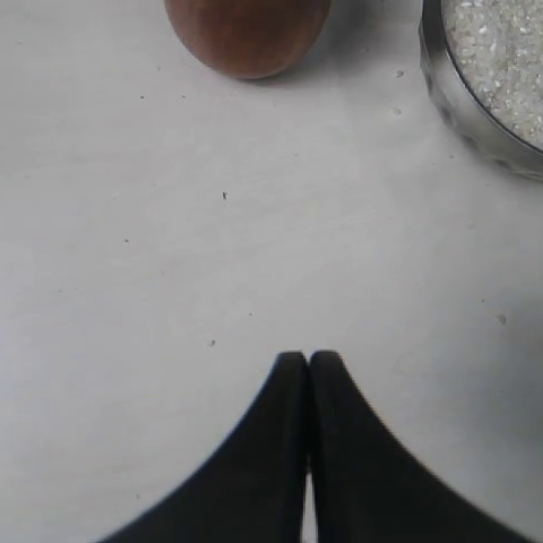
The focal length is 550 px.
The reddish-brown spoon at 243,39: how far in front of the fingers, along the direction the hand points?
That'd be 145 millimetres.
how much do i slide the jaws over and up or down so they're lined up on the reddish-brown spoon at 243,39
Shift 26 millimetres to the left and 71 millimetres up.
